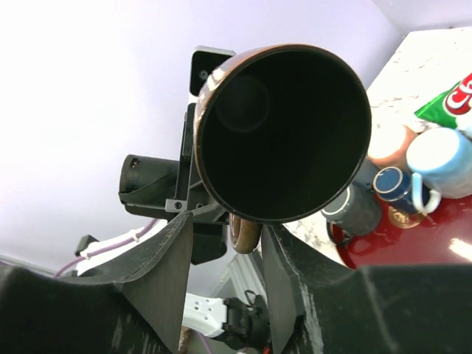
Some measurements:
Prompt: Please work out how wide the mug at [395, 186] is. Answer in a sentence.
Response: The physical width of the mug at [395, 186] comes out to 0.055 m.

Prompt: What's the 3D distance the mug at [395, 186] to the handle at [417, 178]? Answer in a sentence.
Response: A string stretched from the mug at [395, 186] to the handle at [417, 178] would measure 0.034 m.

